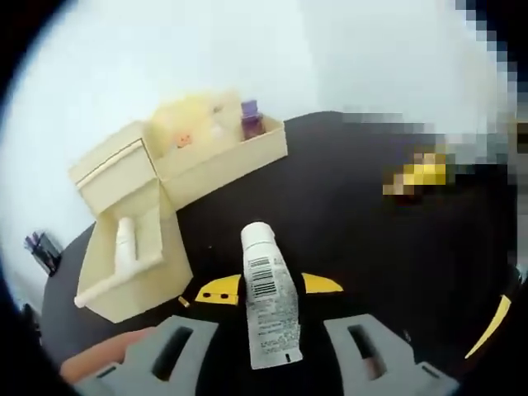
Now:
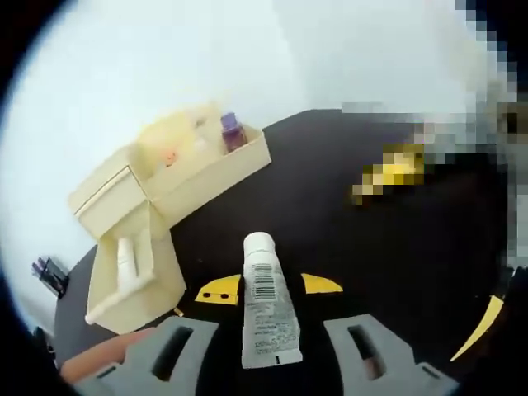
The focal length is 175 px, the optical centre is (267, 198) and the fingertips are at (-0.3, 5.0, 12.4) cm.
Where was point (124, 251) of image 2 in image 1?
[124, 231]
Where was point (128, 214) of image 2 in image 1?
[133, 191]
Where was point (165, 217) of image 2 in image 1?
[172, 199]
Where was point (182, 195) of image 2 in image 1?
[194, 177]
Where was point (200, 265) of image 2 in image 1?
[210, 251]
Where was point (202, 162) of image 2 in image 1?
[217, 147]
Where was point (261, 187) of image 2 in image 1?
[275, 180]
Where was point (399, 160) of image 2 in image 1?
[430, 161]
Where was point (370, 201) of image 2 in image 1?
[392, 202]
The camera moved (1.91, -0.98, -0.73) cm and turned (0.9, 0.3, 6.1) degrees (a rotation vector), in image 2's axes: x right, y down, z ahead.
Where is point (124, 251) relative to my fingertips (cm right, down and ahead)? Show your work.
Match in image 1: (124, 231)
Lens distortion: too large to triangulate
Estimated depth ≈ 19.3 cm
Right of the camera ≈ -22.0 cm
Down from the camera ≈ 8.1 cm
From the fingertips = (right, down, depth) − fingertips = (-22.0, 8.1, 19.3) − (-0.3, 5.0, 12.4) = (-21.7, 3.1, 6.9) cm
Is that point where the fingertips would close? no
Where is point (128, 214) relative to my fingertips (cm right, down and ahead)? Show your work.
Match in image 1: (133, 191)
Lens distortion: too large to triangulate
Estimated depth ≈ 20.0 cm
Right of the camera ≈ -20.7 cm
Down from the camera ≈ 2.3 cm
From the fingertips = (right, down, depth) − fingertips = (-20.7, 2.3, 20.0) − (-0.3, 5.0, 12.4) = (-20.4, -2.7, 7.6) cm
Is that point where the fingertips would close? no
